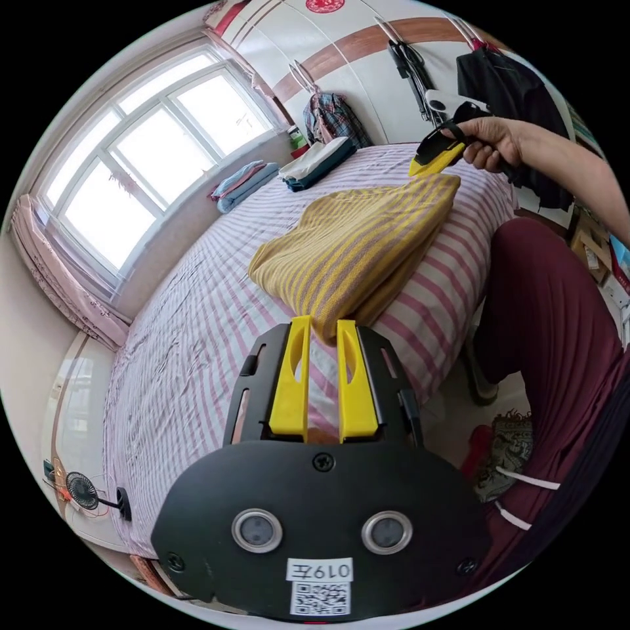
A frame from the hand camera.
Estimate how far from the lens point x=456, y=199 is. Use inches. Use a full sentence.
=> Point x=456, y=199 sits 10.8 in from the camera.
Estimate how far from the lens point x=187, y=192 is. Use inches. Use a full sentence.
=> Point x=187, y=192 sits 60.5 in from the camera.
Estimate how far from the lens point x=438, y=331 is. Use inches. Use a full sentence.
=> Point x=438, y=331 sits 9.1 in from the camera.
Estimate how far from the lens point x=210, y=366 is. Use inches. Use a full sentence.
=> Point x=210, y=366 sits 15.4 in from the camera.
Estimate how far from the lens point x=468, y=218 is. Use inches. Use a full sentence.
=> Point x=468, y=218 sits 9.9 in from the camera.
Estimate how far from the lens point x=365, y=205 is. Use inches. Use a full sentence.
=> Point x=365, y=205 sits 12.6 in from the camera.
